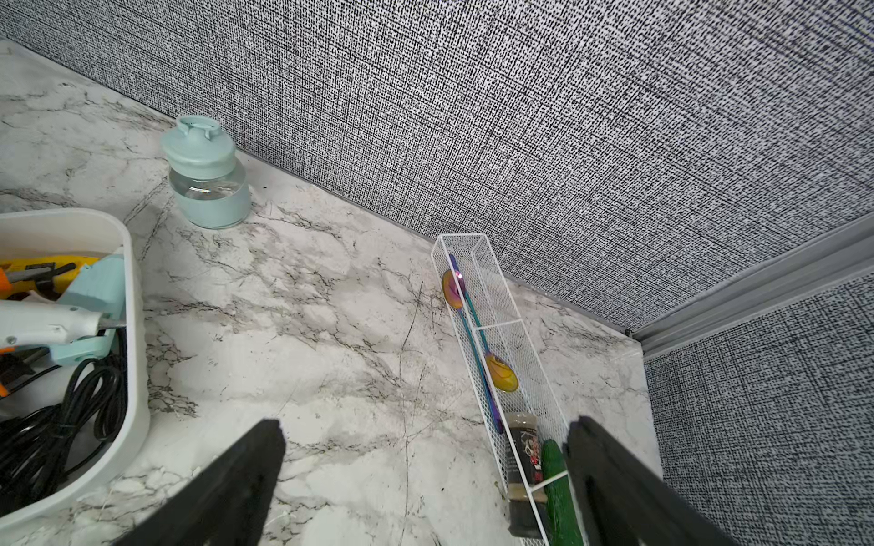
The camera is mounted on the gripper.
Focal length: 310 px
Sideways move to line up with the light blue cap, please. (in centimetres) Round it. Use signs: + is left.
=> 25
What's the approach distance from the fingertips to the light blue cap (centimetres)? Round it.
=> 29
